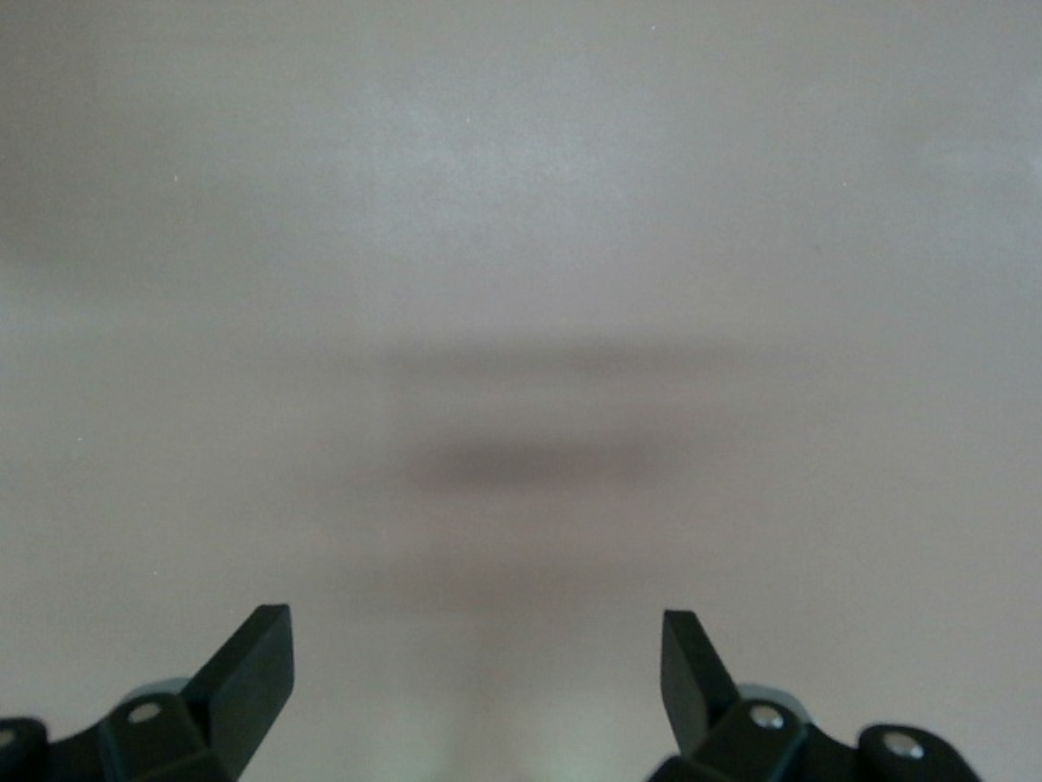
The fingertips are 388 millimetres off the table.
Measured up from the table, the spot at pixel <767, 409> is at 0 millimetres.
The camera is 536 millimetres above the table.
